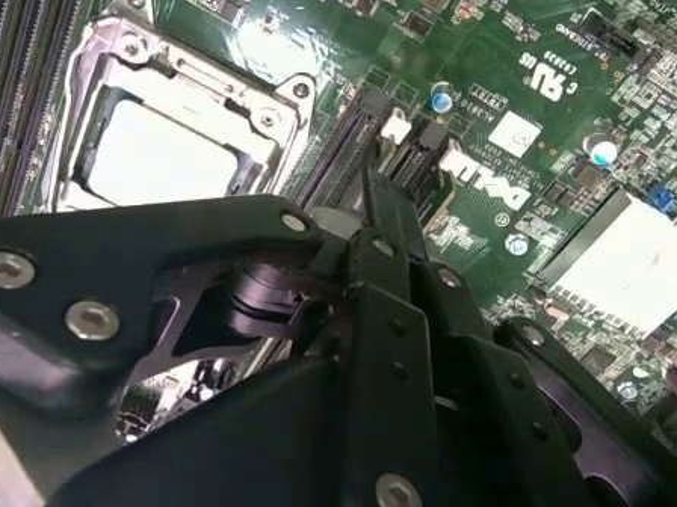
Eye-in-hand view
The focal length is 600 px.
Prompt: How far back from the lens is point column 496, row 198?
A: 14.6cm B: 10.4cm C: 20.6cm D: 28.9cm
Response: C

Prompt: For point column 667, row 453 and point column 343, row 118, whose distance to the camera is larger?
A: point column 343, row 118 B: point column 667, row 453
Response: A

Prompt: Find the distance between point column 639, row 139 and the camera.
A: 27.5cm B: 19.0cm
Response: B

